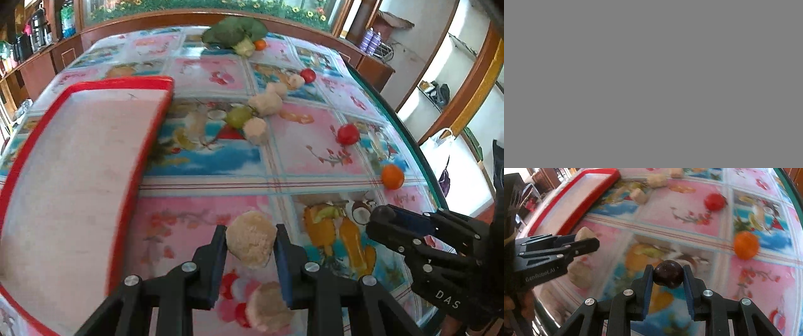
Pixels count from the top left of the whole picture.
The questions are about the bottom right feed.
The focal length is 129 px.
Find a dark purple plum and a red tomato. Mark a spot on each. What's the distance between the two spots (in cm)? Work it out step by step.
Dark purple plum: pixel (668, 276), depth: about 10.6 cm
Red tomato: pixel (714, 201), depth: about 18.1 cm
Offset in the image plane: about 11.1 cm
Depth offset = 18.1 - 10.6 = 7.5 cm
Total distance = sqrt(offset in the image plane^2 + depth offset^2) = sqrt(11.1^2 + 7.5^2) = 13.4 cm
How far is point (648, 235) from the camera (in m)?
0.187
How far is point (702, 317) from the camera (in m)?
0.065
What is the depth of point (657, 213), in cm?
21.0
